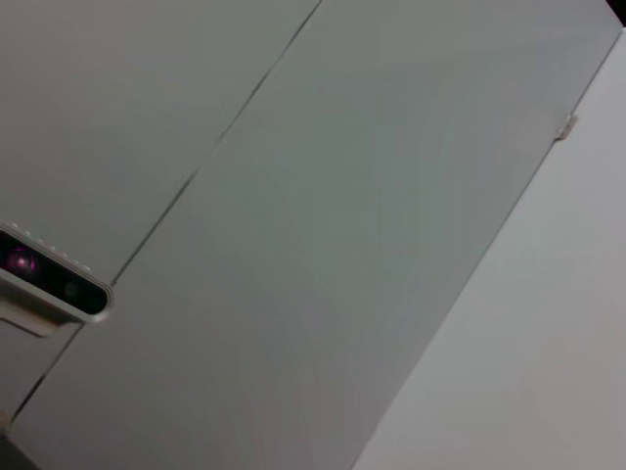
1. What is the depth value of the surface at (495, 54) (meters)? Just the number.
0.818
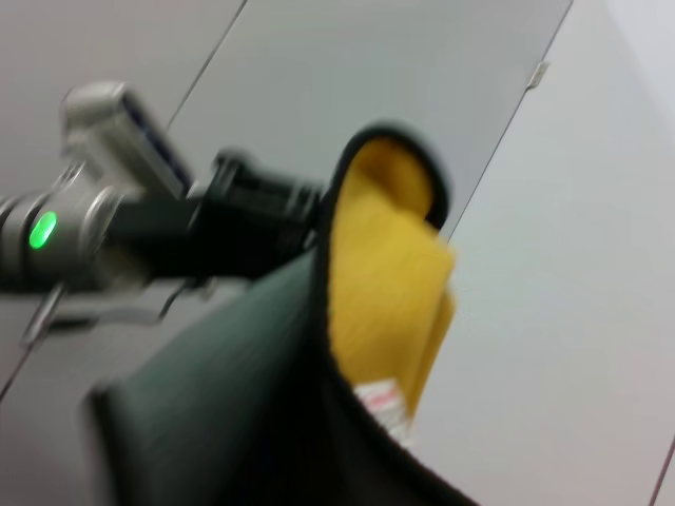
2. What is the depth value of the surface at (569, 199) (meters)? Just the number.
0.745
